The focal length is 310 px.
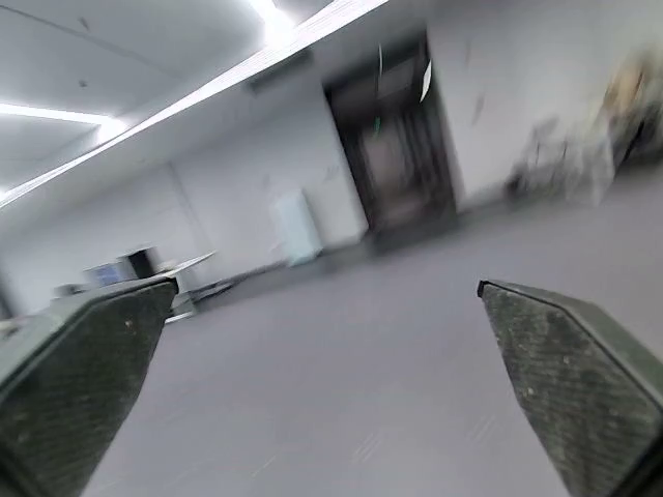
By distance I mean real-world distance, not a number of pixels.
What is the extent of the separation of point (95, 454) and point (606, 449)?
130mm

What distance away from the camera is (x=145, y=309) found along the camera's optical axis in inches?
3.36

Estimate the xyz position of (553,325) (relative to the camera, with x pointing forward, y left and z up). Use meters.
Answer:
(0.071, -0.051, -0.013)

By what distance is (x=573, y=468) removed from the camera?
3.13 inches

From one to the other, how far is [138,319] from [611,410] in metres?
0.117

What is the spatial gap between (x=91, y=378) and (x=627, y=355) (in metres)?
0.123

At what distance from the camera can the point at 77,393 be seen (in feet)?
0.260

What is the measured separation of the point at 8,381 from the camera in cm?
7.1

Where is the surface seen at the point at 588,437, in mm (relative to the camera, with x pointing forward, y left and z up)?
(76, -63, -42)

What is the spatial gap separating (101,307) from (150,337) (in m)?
0.018

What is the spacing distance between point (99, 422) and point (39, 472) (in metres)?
0.020

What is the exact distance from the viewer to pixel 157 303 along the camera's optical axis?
3.62 inches

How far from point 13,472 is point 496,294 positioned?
0.440 ft

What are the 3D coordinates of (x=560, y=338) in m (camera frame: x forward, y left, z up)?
(0.070, -0.052, -0.016)

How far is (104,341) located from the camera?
7.4 centimetres

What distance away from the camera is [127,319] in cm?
7.8

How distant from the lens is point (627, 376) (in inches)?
2.68

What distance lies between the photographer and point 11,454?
0.071 meters
